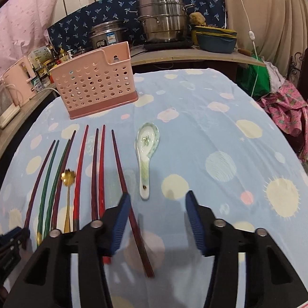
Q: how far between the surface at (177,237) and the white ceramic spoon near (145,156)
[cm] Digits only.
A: 12.1
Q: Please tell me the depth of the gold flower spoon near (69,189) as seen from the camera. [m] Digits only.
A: 0.196
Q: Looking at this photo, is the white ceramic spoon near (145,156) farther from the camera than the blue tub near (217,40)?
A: No
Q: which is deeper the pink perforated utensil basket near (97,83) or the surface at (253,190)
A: pink perforated utensil basket near (97,83)
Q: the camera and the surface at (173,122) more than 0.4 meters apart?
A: No
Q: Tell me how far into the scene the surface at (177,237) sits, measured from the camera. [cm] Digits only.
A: 13.8
